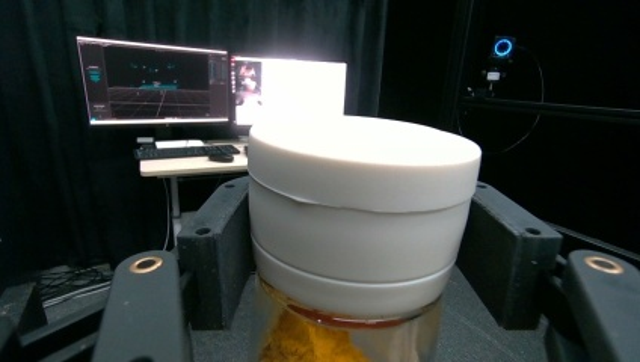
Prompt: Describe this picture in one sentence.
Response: A container with a white top and orange-yellow contents sits between dark gripper jaws, with two lit monitors on a desk and dark curtains in the background.

Prompt: Report the point-to-point distance between the white lid @ <363, 204> and the surface at <325, 24>. In metres, please. A rough figure will do. Format: JSON
Response: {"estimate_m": 2.3}

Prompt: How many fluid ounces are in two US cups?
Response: Two US cups hold 16 US fluid ounces.

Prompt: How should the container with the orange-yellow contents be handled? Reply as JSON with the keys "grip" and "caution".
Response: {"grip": "hold it firmly but gently around its sides", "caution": "keep it upright and avoid squeezing too hard, in case it opens or breaks"}

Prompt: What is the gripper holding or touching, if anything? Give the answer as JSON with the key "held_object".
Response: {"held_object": "a clear container with a thick white top and orange-yellow contents"}

Prompt: the depth at the surface at <311, 77>, in metres? A rough figure will do. Format: JSON
Response: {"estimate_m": 2.0}

